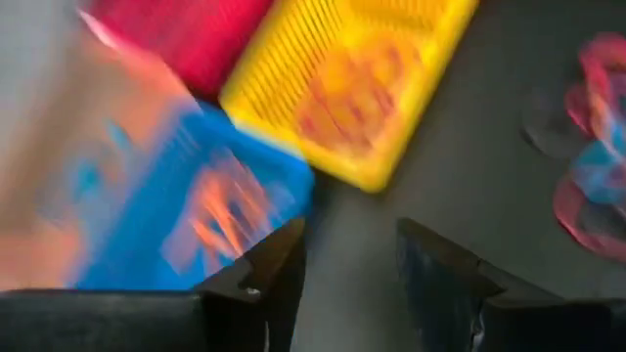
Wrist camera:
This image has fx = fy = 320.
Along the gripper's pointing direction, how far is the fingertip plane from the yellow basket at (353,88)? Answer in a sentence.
Ignoring sideways offset, the yellow basket at (353,88) is ahead of the fingertips along the gripper's axis by 17.2 cm.
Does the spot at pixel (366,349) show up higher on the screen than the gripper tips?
No.
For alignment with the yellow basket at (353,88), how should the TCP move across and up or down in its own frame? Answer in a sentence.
To center the yellow basket at (353,88) on the tool axis, the gripper moves 2.0 cm right and 3.7 cm up.
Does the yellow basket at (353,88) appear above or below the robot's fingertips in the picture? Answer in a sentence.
In the picture, the yellow basket at (353,88) is above the robot's fingertips.
